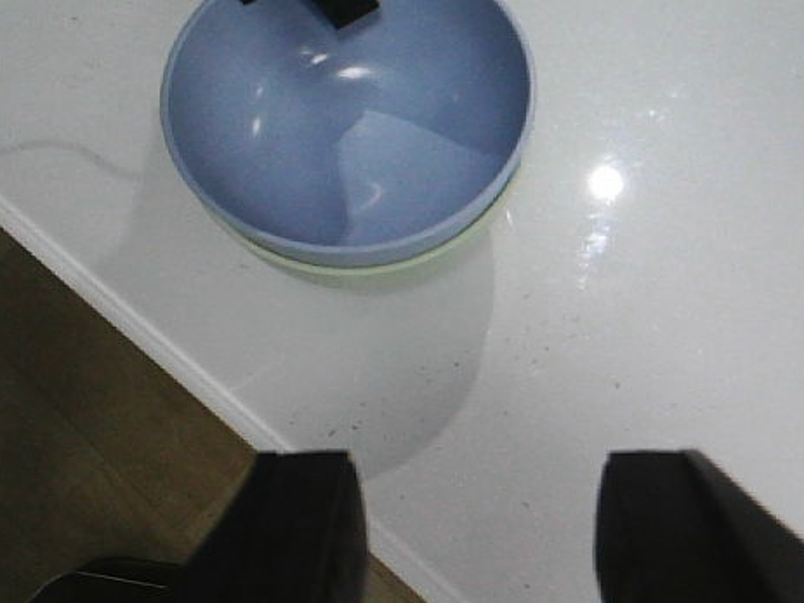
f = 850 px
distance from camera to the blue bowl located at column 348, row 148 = 0.378 metres
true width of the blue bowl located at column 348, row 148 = 0.136 metres
